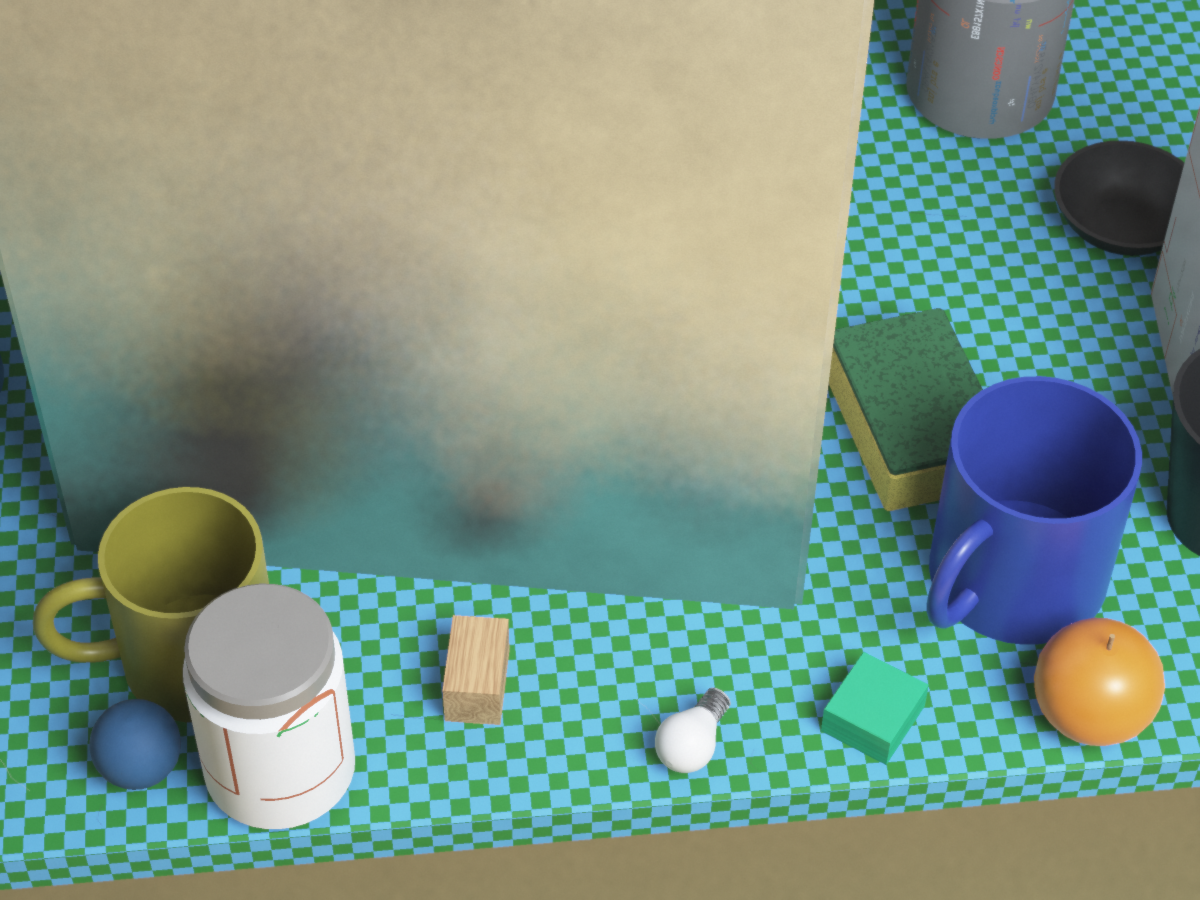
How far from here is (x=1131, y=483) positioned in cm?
121.3

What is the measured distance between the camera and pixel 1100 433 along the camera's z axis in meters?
1.261

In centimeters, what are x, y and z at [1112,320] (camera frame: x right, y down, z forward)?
(28.4, -7.2, 141.3)

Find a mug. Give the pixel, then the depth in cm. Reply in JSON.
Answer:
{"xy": [163, 574], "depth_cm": 126.4}

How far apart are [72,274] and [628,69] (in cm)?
28.8

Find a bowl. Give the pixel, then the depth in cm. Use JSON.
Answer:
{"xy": [1119, 195], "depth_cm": 146.8}

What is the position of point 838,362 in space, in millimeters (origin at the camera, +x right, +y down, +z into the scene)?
(127, -46, 1354)

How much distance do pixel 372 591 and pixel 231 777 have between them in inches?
6.13

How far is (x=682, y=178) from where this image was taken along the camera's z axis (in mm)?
1059

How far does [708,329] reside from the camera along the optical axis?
44.49 inches

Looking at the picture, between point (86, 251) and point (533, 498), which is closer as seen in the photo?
point (86, 251)

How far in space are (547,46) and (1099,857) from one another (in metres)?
1.093

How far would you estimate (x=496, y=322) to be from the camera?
114.0 cm

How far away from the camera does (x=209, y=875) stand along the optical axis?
74.78 inches

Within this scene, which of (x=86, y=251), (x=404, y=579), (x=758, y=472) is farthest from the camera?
(x=404, y=579)

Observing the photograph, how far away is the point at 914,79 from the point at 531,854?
0.706m

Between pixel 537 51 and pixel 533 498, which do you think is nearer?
pixel 537 51

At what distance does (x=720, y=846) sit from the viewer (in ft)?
6.293

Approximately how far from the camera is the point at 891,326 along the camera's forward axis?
1359 millimetres
